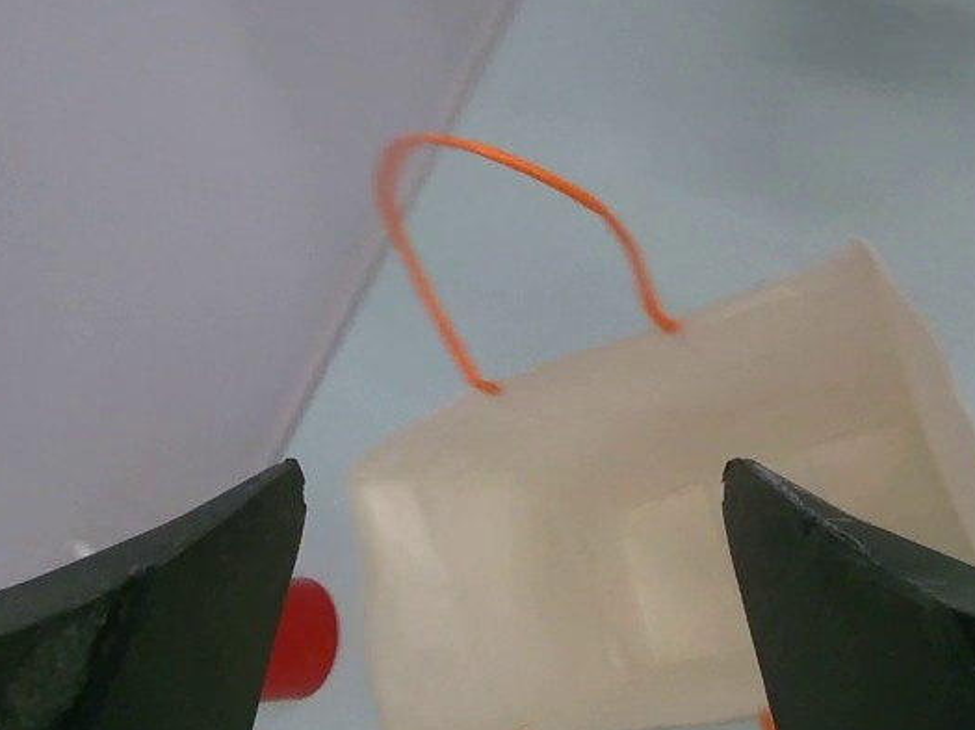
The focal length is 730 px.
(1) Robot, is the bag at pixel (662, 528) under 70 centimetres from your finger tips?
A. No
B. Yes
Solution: B. Yes
